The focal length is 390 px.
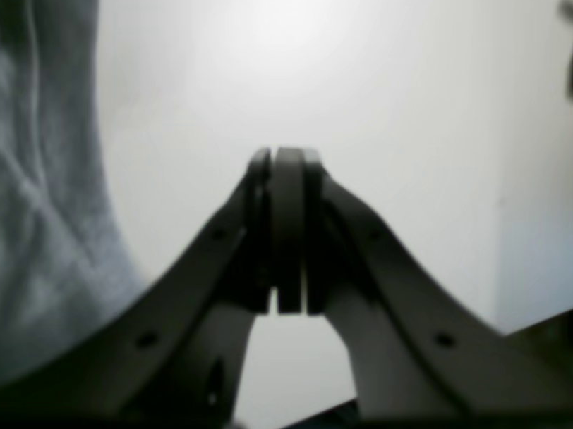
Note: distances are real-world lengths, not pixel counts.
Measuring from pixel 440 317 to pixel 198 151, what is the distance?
0.146 m

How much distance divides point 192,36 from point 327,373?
0.204m

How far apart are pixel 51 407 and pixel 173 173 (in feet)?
0.457

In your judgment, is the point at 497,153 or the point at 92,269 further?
the point at 497,153

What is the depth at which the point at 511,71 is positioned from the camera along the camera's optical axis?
1.031ft

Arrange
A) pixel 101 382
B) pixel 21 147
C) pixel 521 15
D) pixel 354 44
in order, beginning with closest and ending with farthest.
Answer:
1. pixel 101 382
2. pixel 21 147
3. pixel 354 44
4. pixel 521 15

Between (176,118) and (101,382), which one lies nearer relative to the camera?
(101,382)

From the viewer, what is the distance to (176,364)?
2.27 inches

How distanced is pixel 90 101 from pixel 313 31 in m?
0.122

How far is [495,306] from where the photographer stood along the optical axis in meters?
0.340

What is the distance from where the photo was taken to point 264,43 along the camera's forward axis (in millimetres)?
196

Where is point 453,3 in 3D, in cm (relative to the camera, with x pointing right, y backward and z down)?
(12.0, -26.8, -15.2)

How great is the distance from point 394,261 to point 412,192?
20.7cm

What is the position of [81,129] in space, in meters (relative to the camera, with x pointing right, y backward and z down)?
(-0.080, -0.154, -0.034)

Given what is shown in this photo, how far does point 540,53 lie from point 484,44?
8.4 cm

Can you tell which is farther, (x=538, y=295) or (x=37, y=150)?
(x=538, y=295)

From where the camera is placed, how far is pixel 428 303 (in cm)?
6.5

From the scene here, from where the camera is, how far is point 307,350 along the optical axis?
0.232m

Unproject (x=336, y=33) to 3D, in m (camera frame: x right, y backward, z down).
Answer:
(0.029, -0.219, -0.104)

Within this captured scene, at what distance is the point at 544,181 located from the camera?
0.361m

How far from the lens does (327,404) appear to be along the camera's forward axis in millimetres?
245

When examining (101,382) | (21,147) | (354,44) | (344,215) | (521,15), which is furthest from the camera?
(521,15)

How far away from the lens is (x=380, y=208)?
25.2 centimetres
